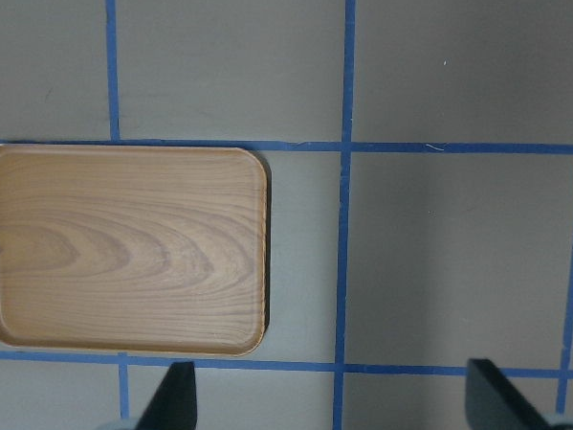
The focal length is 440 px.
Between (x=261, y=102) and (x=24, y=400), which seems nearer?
(x=261, y=102)

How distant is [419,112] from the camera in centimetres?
45.0

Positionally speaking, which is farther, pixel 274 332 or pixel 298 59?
pixel 274 332

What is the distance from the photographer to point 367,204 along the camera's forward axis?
1.525ft

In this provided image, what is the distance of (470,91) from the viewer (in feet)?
1.458

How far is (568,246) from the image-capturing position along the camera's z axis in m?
0.457

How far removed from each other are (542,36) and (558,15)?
2.4cm

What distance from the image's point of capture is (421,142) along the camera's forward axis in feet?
1.488

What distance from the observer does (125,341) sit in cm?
50.0

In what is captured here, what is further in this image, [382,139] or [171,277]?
[171,277]

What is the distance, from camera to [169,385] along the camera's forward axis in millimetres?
130

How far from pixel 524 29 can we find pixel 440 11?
0.085m

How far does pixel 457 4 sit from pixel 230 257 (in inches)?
13.60

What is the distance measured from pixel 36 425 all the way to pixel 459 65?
0.616m

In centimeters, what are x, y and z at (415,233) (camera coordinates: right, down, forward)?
(13.6, 1.9, 46.5)

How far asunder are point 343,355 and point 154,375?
21.4 centimetres

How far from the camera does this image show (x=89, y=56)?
464mm

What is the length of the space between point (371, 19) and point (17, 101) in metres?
0.380

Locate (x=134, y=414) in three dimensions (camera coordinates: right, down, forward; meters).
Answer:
(-0.174, 0.228, 0.511)

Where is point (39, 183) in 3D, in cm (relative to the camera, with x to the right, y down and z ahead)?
(-26.6, -3.4, 48.3)

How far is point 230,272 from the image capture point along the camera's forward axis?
18.94 inches
